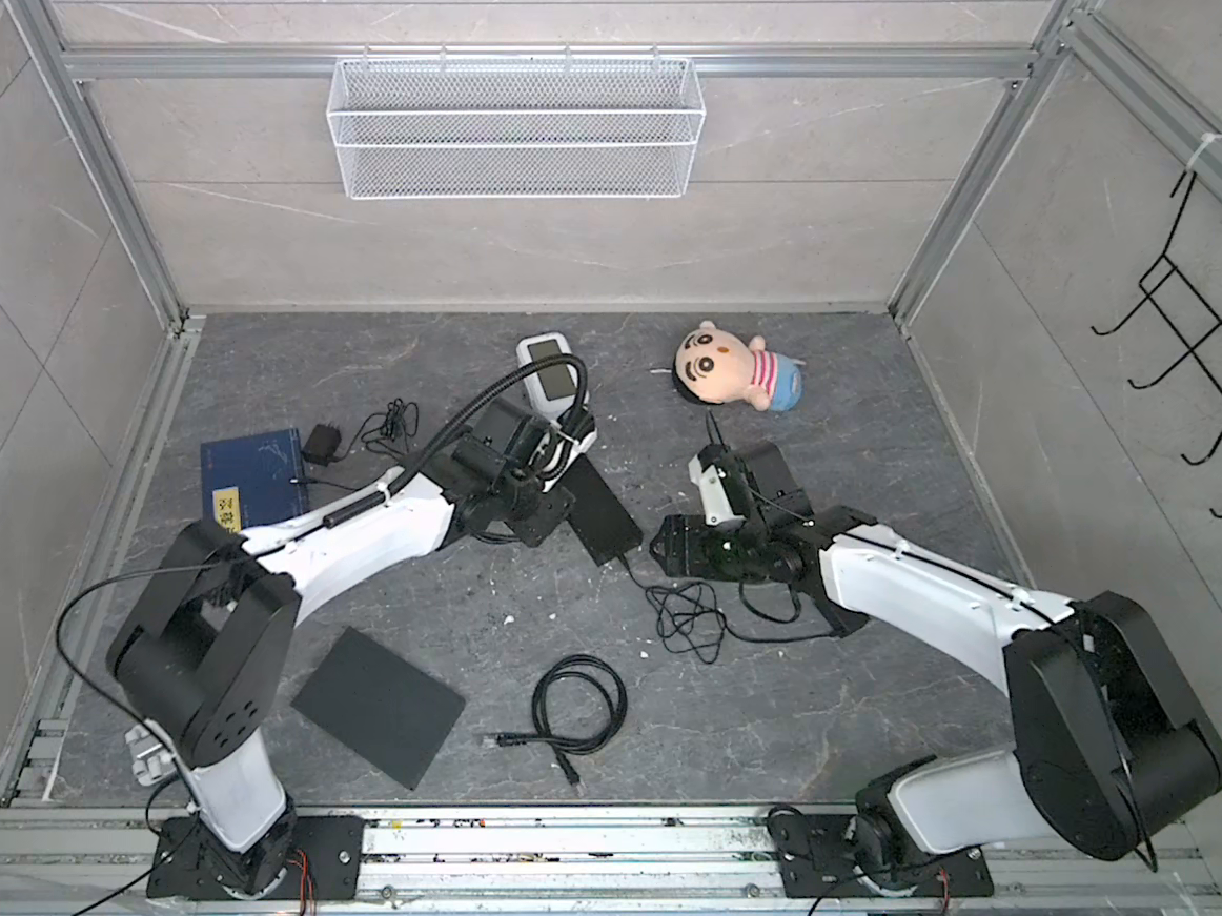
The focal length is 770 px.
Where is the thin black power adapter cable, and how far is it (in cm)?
(690, 621), 90.0 cm
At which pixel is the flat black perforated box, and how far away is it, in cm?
(373, 700), 83.3 cm
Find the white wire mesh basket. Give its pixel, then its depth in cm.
(610, 136), 90.4 cm
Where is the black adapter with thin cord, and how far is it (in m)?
(389, 433), 1.073 m
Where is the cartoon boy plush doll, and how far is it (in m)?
(715, 364), 1.054 m
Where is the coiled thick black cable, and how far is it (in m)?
(584, 664), 0.873 m
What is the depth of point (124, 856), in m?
0.761
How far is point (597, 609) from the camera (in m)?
0.915
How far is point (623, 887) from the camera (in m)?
0.740
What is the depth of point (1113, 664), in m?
0.484
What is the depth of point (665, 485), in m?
1.030
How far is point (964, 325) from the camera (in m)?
1.139
